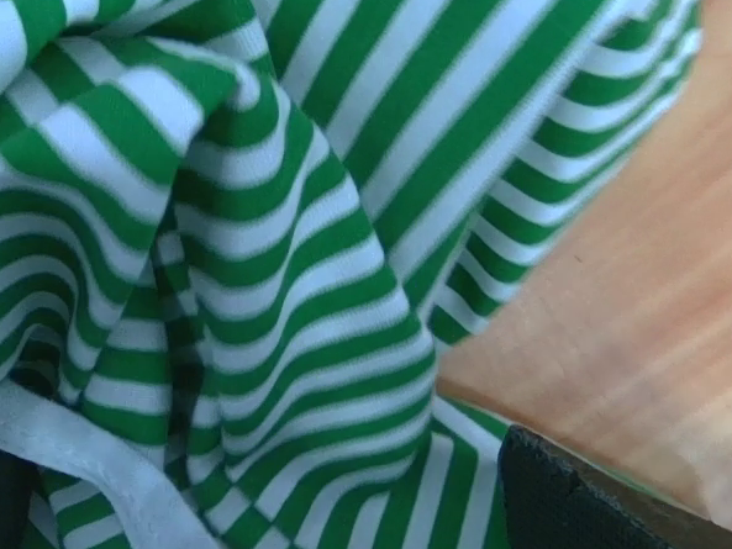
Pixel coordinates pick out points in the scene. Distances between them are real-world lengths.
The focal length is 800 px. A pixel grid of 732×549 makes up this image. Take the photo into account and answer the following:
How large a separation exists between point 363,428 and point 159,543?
0.041 m

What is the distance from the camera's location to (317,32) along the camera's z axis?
0.119 m

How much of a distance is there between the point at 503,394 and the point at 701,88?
2.97 inches

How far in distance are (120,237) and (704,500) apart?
0.533 feet

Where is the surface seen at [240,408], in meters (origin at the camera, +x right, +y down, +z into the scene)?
(-0.021, 0.022, 0.131)

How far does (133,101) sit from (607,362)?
0.426 ft

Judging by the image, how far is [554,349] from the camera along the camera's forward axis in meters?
0.185

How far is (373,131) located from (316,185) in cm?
1.3

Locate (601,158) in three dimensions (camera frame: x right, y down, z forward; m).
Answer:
(0.039, -0.019, 0.142)

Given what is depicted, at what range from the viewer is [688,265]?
7.32 inches

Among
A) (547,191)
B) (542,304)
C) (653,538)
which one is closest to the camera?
(653,538)

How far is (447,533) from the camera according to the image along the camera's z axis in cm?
15.4

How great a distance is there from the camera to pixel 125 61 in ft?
0.331

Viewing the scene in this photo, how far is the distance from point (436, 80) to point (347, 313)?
3.7 centimetres

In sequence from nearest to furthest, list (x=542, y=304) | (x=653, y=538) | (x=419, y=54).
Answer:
(x=653, y=538) < (x=419, y=54) < (x=542, y=304)

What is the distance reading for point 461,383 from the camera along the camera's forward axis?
183 millimetres

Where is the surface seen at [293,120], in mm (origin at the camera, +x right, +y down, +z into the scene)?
(-10, -21, 110)

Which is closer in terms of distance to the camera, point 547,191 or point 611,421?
point 547,191

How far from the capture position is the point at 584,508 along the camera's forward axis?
0.109 metres

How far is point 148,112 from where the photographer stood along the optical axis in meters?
0.097

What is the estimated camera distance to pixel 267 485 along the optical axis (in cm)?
14.3

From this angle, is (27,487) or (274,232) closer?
(274,232)

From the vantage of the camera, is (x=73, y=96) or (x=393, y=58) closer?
(x=73, y=96)
